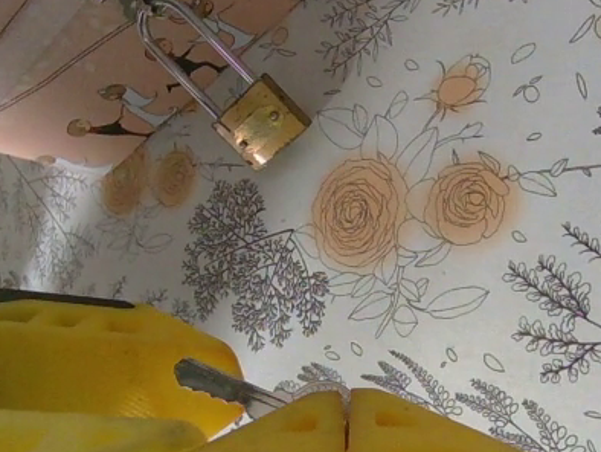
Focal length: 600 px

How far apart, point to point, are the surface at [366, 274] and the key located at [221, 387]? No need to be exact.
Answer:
About 9 cm, straight-line.
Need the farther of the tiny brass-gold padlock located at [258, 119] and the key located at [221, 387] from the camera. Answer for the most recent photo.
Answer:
Farther: the tiny brass-gold padlock
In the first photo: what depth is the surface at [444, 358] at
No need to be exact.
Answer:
Roughly 18 cm from the viewpoint.
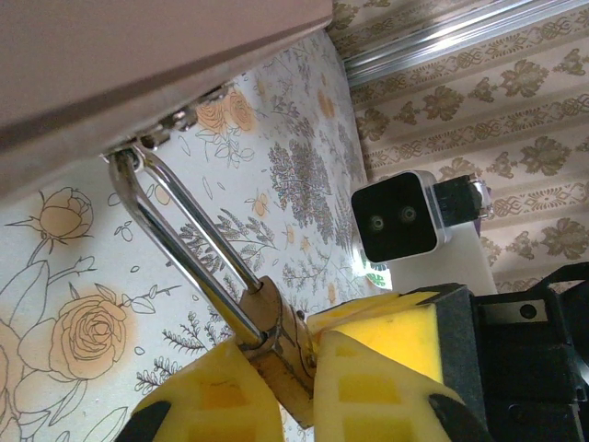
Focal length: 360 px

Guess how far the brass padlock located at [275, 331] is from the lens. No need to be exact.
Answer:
Roughly 8 cm.
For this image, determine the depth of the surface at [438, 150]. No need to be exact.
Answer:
The depth is 66 cm.
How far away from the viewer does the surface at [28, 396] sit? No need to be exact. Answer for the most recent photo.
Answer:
The camera is 10 cm from the surface at [28, 396].
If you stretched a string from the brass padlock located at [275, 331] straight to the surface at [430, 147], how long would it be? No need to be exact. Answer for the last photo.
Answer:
Looks like 66 cm.
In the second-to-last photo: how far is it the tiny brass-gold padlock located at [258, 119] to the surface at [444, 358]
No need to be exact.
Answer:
Approximately 11 cm.
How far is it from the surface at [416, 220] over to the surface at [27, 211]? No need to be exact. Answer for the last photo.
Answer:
Around 16 cm, point to point.
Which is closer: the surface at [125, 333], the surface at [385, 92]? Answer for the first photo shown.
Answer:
Going with the surface at [125, 333].
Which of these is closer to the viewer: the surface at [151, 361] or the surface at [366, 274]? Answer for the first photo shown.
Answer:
Pretty sure it's the surface at [151, 361].
